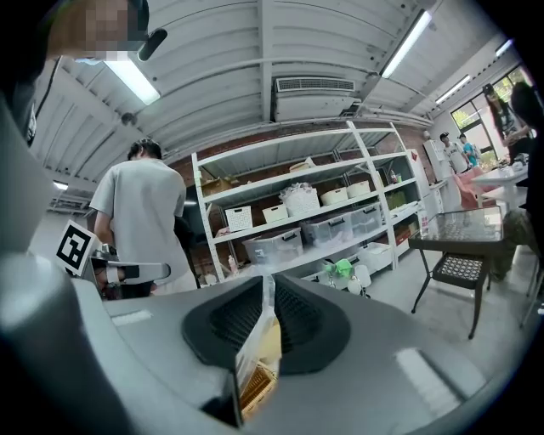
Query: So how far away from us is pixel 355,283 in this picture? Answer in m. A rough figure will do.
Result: 0.87
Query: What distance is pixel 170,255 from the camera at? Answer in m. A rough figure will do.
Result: 0.53
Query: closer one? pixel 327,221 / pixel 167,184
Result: pixel 167,184
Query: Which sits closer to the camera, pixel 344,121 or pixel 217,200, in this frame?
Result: pixel 217,200
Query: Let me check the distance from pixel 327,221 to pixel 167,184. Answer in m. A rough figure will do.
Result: 1.25
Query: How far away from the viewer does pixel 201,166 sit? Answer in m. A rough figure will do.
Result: 1.27
